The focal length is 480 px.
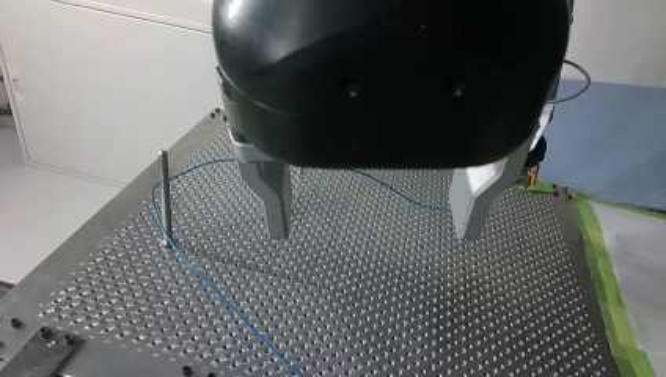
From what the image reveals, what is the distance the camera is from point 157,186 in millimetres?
824

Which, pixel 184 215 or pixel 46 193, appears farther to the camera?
pixel 46 193

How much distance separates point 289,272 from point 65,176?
162.6 cm

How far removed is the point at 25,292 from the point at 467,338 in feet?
1.873

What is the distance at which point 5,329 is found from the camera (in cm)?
54.9

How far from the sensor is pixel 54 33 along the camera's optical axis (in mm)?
1619

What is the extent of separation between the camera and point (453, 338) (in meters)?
0.644

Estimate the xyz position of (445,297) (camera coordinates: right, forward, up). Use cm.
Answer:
(15.8, 70.6, -13.9)

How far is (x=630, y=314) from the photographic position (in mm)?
739

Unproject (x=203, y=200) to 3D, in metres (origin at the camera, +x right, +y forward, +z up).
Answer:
(-0.230, 0.812, 0.005)

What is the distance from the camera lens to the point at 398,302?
683mm

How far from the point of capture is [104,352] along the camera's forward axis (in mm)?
546

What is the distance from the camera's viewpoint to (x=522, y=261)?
0.808m

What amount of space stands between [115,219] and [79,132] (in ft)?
4.255

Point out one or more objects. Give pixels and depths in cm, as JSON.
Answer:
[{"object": "slim upright post", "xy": [165, 195], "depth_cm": 66.0}, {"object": "perforated metal table", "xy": [440, 313], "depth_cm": 67.8}]

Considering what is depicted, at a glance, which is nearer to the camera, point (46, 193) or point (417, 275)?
point (417, 275)

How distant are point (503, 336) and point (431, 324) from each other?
10.1 cm

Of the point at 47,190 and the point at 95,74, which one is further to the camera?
the point at 47,190
